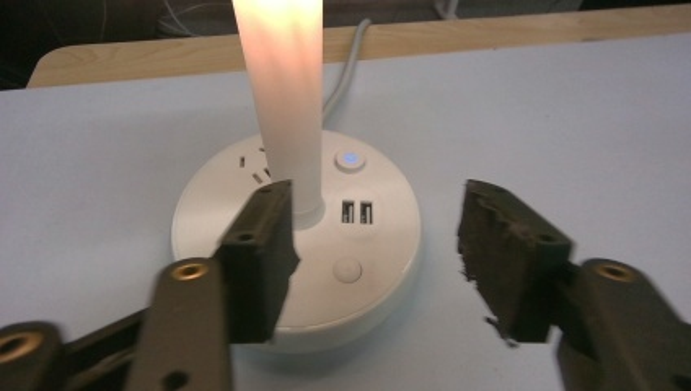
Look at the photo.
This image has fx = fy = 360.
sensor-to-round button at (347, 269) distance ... 14.9 cm.
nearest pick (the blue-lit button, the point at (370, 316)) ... The point at (370, 316).
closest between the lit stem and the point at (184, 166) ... The lit stem.
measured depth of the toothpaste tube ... Not in frame.
